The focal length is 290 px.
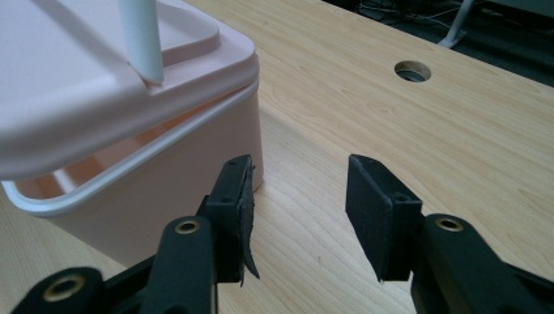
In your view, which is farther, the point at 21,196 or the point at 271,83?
the point at 271,83

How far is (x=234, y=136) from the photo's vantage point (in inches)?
7.84

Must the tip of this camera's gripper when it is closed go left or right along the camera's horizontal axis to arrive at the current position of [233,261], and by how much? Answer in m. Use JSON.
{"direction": "left", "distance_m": 0.020}

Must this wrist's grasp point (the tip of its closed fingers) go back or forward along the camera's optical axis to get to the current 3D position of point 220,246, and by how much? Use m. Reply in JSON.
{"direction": "back", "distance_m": 0.039}

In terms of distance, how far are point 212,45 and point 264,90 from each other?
0.206 metres

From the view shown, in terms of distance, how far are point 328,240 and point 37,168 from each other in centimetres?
21.3

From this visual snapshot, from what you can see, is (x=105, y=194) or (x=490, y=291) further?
(x=105, y=194)

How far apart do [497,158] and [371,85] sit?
166 mm

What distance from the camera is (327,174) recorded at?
29.8 cm

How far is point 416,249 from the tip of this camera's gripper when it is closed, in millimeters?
52

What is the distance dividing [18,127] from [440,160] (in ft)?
1.119

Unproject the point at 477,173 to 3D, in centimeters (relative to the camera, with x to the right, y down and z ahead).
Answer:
(20.8, 1.7, 29.2)

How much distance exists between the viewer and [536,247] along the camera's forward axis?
244mm

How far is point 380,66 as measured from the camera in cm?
40.7

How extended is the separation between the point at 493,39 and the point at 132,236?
200.4 cm

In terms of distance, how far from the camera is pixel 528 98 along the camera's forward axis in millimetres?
356

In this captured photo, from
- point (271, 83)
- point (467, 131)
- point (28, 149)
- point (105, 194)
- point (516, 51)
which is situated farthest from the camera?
point (516, 51)

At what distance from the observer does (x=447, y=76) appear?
389 mm

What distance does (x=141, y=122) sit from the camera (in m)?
0.146

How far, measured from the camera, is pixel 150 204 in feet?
0.582

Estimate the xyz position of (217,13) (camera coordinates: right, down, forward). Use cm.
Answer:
(-10.8, -26.1, 51.6)

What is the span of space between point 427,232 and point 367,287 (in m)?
0.192

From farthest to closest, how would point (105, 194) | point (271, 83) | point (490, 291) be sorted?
1. point (271, 83)
2. point (105, 194)
3. point (490, 291)

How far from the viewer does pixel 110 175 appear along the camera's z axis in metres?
0.146

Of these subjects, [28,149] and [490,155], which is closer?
[28,149]

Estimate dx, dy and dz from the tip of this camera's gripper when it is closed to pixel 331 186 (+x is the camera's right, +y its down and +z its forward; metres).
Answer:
(0.047, 0.024, 0.177)

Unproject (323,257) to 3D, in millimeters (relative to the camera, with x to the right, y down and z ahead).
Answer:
(41, 87, 247)
